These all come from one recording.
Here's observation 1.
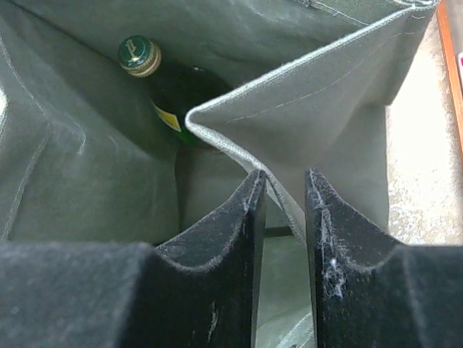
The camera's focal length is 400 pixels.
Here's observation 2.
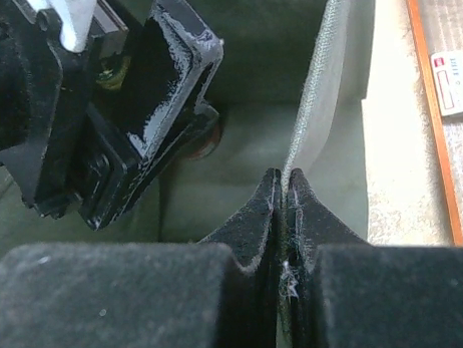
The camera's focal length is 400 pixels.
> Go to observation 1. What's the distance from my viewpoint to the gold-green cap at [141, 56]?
278 mm
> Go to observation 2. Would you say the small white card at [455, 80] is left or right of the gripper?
right
